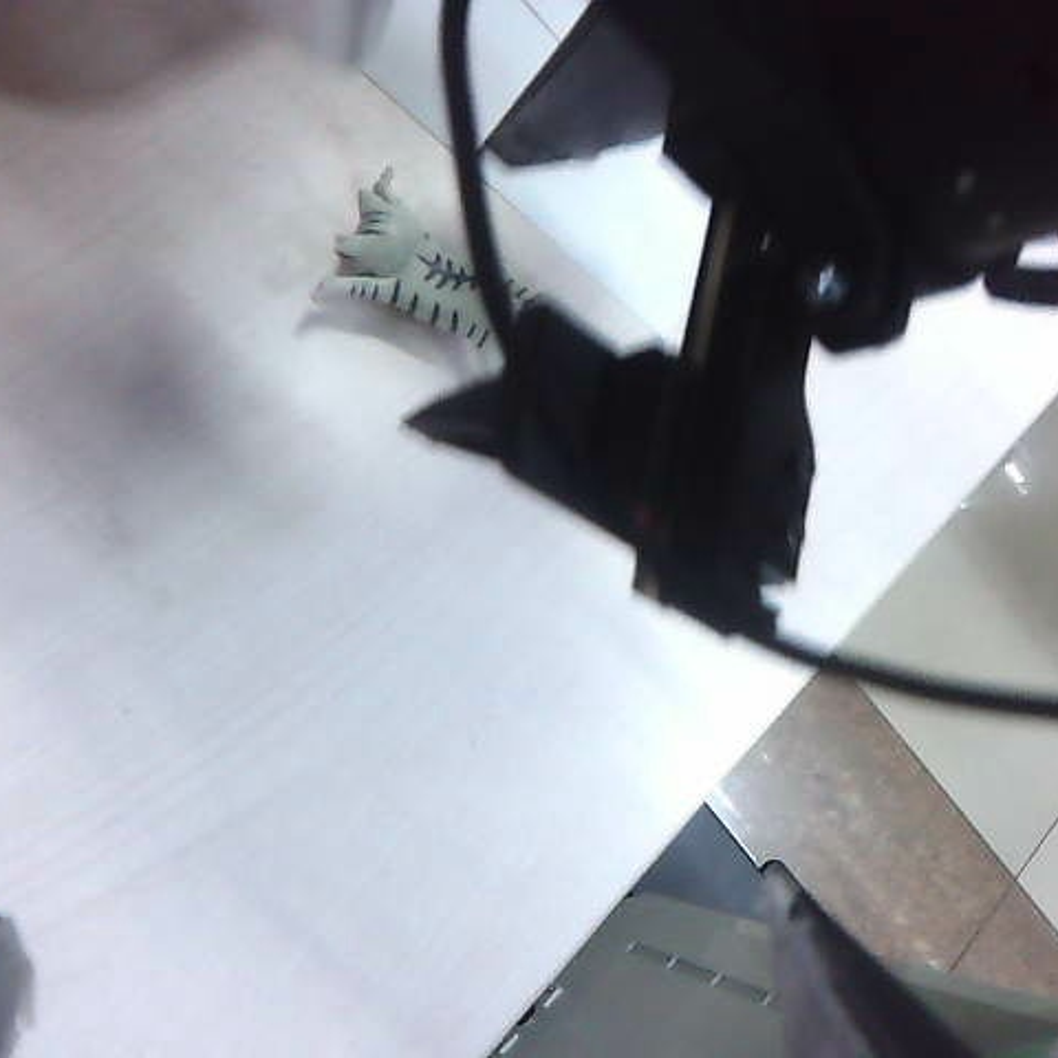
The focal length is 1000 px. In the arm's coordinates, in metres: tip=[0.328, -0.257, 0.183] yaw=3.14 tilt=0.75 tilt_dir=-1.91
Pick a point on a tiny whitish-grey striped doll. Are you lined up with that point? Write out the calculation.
Tiny whitish-grey striped doll: at (395, 265)
Where the gripper would land if lowered straight down: (255, 803)
Gap right in the image ≈ 0.026 m
Gap up in the image ≈ 0.136 m
Image right, in the arm's axes = (cos(yaw), sin(yaw)) = (cos(3.14), sin(3.14)) = (-1.000, 0.002)
Image up, in the arm's axes = (-sin(yaw), cos(yaw)) = (-0.002, -1.000)
Move = gap right · image right + gap up · image up = 0.026 · (-1.000, 0.002) + 0.136 · (-0.002, -1.000) = (-0.026, -0.136) m
New position = tip + move = (0.328, -0.257) + (-0.026, -0.136) = (0.302, -0.393) m
Length of the move = √((-0.026)² + (-0.136)²) = 0.138 m
Lined up (within 0.02 m)? 0.138 ≥ 0.02, so no
